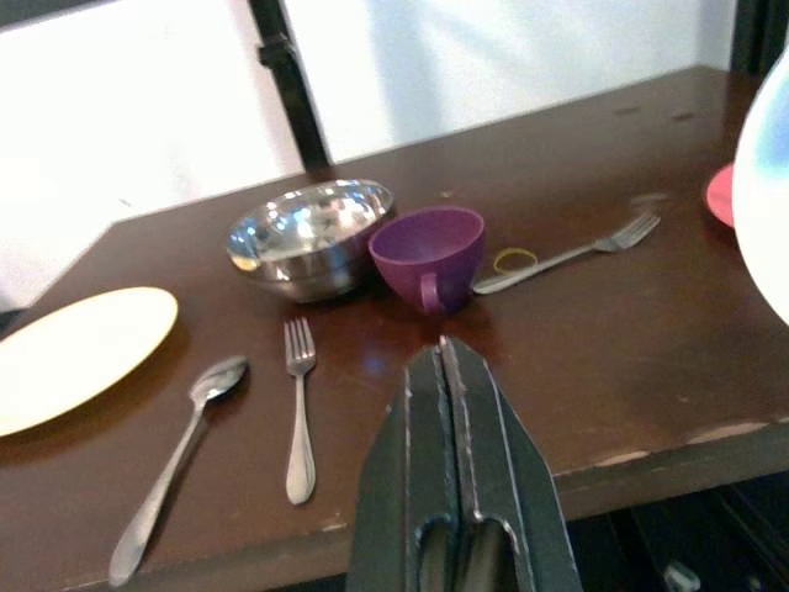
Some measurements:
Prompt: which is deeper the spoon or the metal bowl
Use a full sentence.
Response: From the camera's viewpoint, the farther of the spoon and the metal bowl is the metal bowl.

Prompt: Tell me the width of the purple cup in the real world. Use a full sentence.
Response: To fit around the purple cup, the fingers should spread 84 millimetres.

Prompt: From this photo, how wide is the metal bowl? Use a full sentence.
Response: Width-wise, the metal bowl comes in at 133 millimetres.

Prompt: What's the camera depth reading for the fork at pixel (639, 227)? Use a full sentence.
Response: The distance between the lens and the fork at pixel (639, 227) is 447 millimetres.

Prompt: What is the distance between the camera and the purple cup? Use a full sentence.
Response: The camera sees the purple cup at a depth of 432 millimetres.

